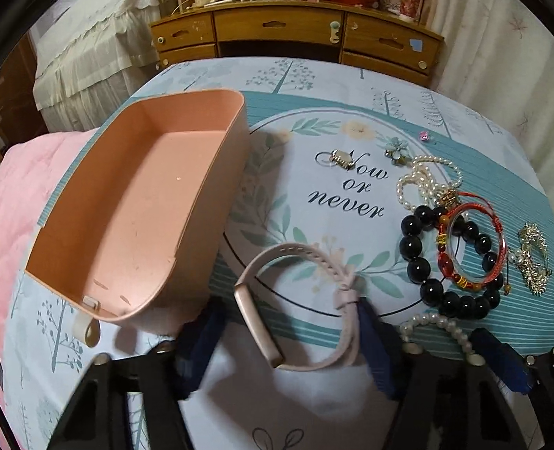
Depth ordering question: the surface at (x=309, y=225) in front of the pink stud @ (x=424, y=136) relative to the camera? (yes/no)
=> yes
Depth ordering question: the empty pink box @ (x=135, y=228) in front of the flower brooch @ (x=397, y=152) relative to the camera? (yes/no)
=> yes
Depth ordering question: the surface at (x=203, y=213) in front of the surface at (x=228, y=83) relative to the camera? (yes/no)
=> yes
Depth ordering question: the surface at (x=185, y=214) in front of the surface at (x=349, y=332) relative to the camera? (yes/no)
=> no
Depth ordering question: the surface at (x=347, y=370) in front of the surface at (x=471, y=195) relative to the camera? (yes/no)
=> yes
